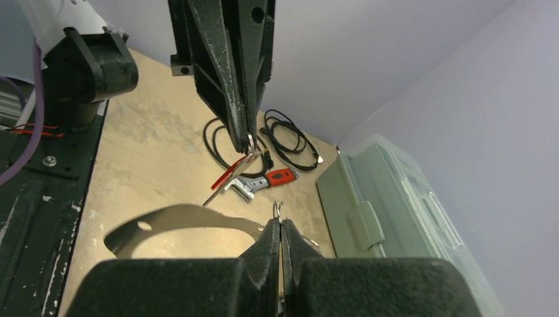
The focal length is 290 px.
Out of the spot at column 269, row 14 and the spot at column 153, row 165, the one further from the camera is the spot at column 153, row 165.
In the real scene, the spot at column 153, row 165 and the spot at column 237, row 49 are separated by 0.358 m, point to point.
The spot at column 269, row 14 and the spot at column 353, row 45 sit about 0.621 m from each other.
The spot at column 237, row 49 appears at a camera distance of 0.176 m.
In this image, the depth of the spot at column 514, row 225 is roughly 0.614 m.
